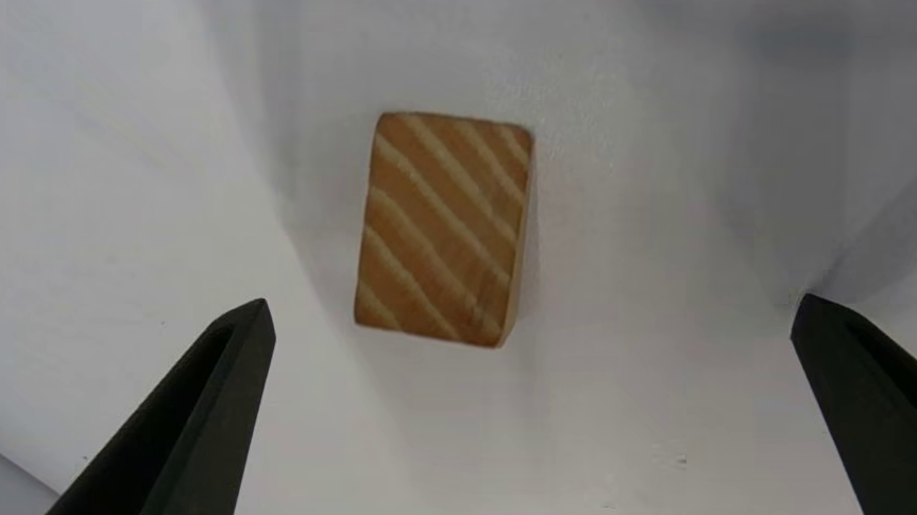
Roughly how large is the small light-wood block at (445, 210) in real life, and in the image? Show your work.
Physical span: about 3.5 cm
Edges: (431, 337), (456, 118)
Apparent span = sqrt((456 - 431)^2 + (337 - 118)^2) = 220 px
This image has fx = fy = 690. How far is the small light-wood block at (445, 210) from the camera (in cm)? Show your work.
Distance = focal length * physical span / apparent span = 690 * 3.5 / 220 = 11.0 cm
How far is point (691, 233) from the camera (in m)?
0.119
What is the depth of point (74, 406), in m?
0.236
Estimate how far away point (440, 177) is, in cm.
10.9
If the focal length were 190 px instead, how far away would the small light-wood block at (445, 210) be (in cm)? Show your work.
Distance = focal length * physical span / apparent span = 190 * 3.5 / 220 = 3.0 cm
